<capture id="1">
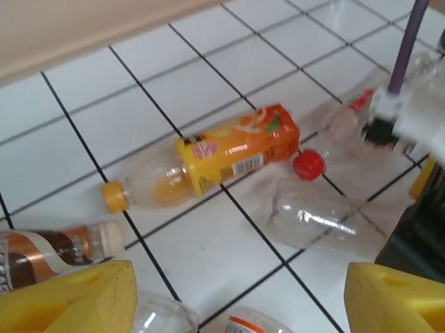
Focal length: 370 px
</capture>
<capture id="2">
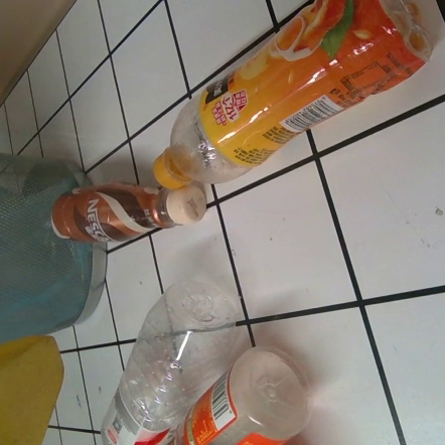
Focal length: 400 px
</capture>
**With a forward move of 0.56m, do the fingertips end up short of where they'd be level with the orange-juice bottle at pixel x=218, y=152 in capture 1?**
no

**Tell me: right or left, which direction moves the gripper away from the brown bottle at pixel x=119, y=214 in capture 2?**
right

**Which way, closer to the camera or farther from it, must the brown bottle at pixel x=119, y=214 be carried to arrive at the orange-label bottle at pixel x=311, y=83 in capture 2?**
closer

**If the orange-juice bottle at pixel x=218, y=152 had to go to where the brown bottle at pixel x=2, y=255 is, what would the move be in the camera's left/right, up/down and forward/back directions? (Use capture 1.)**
left: 0.169m, then down: 0.081m, then back: 0.065m

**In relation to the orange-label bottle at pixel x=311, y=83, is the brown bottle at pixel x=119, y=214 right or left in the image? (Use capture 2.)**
left

